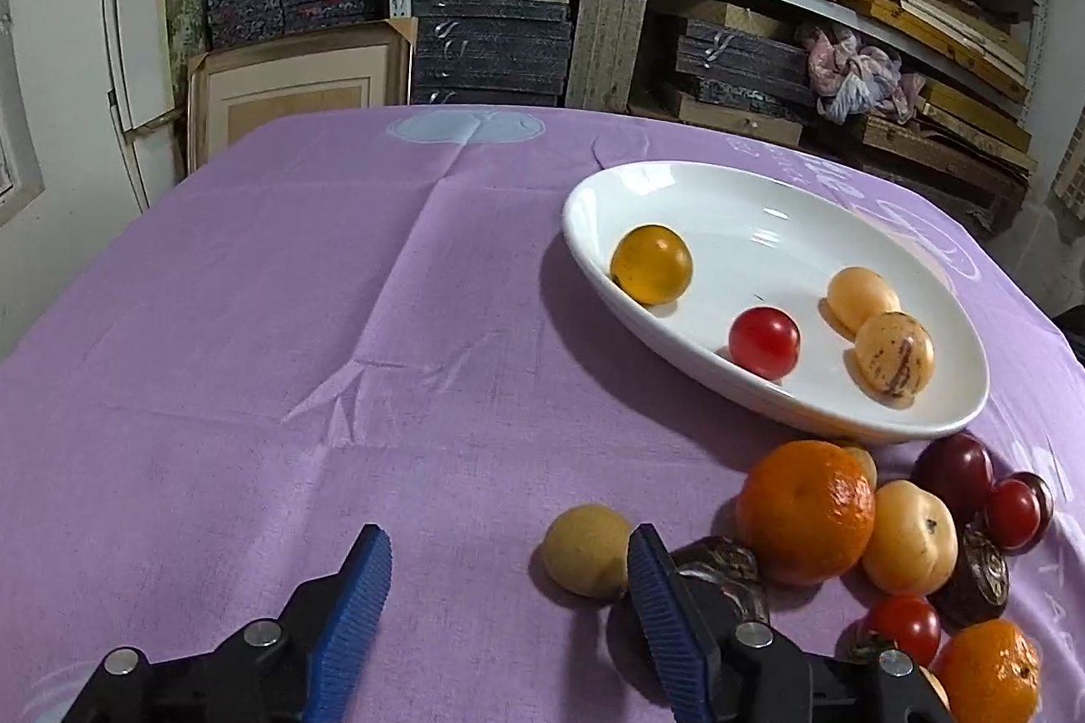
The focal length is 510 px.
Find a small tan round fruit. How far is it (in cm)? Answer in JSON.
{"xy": [584, 552], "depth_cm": 13.3}
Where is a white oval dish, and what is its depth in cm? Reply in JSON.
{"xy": [764, 243], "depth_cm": 30.1}
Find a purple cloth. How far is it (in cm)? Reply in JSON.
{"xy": [354, 325], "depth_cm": 23.1}
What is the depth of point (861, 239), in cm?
28.6
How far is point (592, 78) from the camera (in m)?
1.089
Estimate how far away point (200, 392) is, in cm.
19.6
